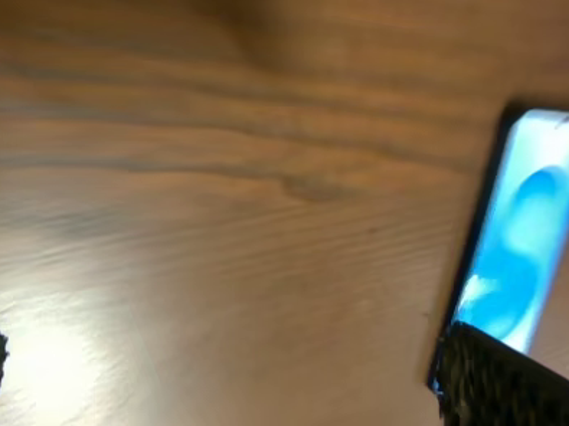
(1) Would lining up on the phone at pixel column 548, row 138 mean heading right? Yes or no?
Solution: Yes
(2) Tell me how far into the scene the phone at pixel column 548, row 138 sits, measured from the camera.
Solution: 9.4 inches
